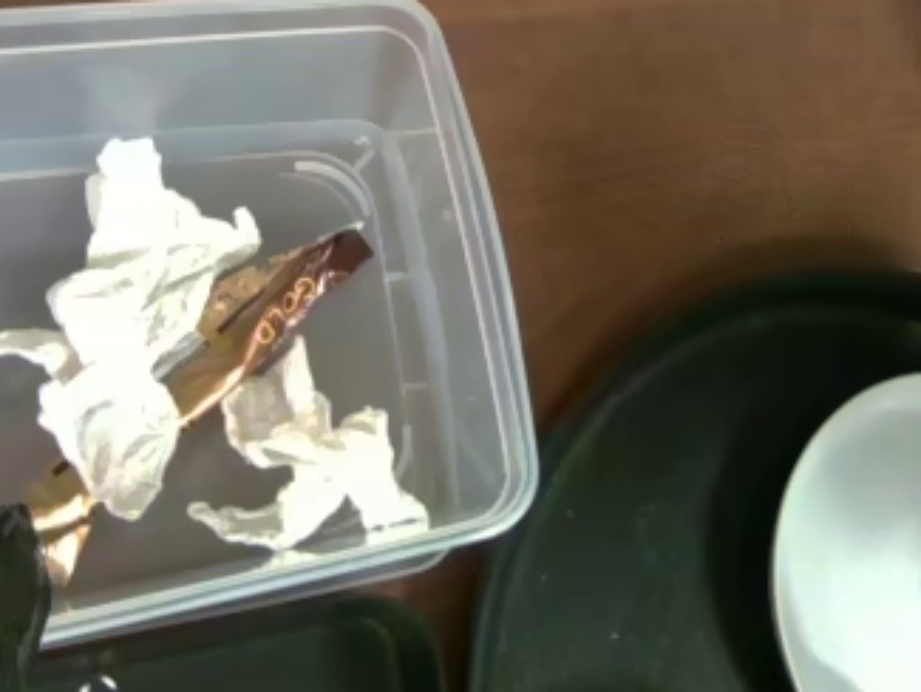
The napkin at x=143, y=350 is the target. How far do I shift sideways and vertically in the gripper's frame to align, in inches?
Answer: left 4.9 inches; down 4.4 inches
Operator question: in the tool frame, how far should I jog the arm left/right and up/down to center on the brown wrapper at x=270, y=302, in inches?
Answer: left 3.4 inches; down 4.3 inches
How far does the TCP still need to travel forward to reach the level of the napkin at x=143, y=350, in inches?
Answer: roughly 7.9 inches
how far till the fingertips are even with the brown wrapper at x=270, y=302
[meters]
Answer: roughly 0.229 meters
